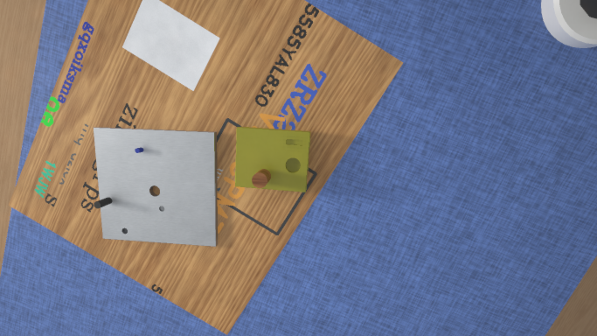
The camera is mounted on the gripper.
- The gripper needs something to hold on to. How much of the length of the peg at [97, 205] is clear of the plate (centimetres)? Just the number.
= 2.2
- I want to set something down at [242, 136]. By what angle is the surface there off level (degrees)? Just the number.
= 0
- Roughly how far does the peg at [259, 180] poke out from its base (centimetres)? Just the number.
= 2.7
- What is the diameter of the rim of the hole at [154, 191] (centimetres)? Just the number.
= 1.3
